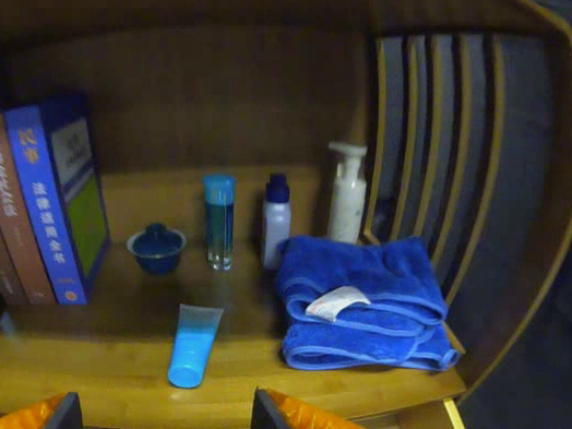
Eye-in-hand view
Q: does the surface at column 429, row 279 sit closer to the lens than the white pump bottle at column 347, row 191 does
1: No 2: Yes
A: 2
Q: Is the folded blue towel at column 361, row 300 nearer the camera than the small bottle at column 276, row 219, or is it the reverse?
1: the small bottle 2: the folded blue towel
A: 2
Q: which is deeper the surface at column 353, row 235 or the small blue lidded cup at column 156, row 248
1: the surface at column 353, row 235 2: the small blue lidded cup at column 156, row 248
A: 1
